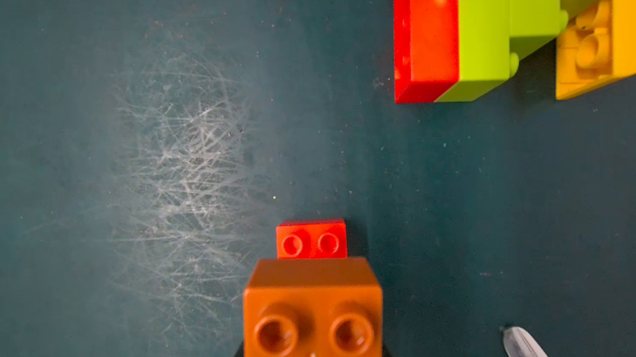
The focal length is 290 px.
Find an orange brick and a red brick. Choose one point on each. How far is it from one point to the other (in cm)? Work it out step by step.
Orange brick: at (311, 346), depth ≈ 6.6 cm
Red brick: at (309, 239), depth ≈ 13.2 cm
Difference in the image plane ≈ 1.1 cm
Depth difference = 13.2 - 6.6 = 6.6 cm
Distance = √(difference in the image plane² + depth difference²) = √(1.1² + 6.6²) = 6.7 cm
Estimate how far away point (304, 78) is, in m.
0.15
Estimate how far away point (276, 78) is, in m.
0.15
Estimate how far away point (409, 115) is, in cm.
14.9
